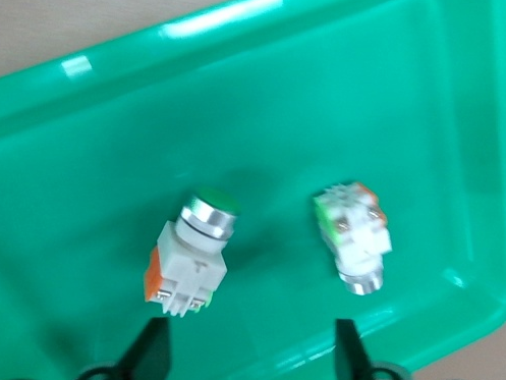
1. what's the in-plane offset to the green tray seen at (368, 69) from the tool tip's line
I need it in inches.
For a straight-on approach to the green tray seen at (368, 69), shift the end effector 2.4 inches to the right and 4.8 inches up.
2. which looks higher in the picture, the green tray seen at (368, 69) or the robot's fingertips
The green tray seen at (368, 69) is higher in the picture.
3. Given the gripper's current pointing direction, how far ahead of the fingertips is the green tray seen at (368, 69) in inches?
Counting only the direction the gripper points, the green tray seen at (368, 69) is ahead of the jaw tips by 2.7 inches.
